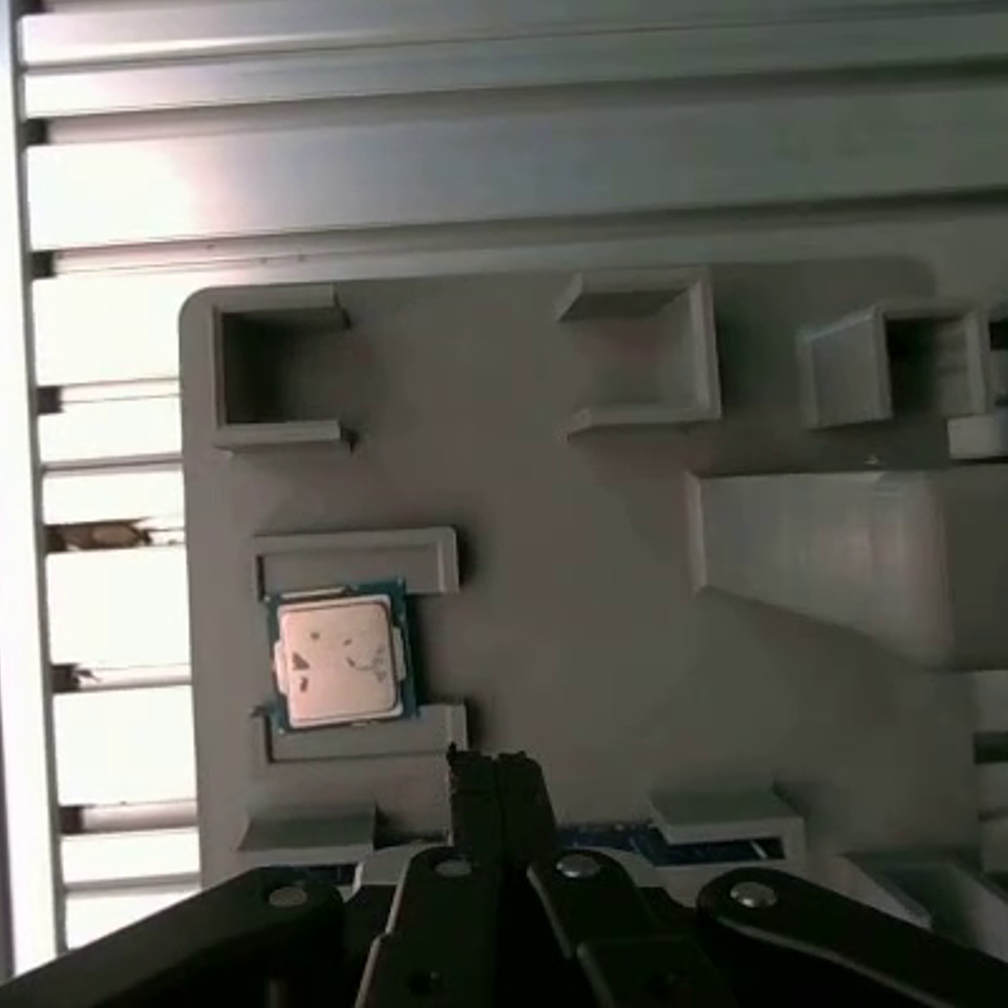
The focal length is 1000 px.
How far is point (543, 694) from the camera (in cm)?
27.8
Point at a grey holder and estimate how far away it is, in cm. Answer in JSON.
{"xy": [916, 354], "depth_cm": 26.7}
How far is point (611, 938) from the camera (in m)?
0.091
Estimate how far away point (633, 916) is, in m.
0.096
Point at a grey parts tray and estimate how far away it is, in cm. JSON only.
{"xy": [477, 439], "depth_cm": 28.1}
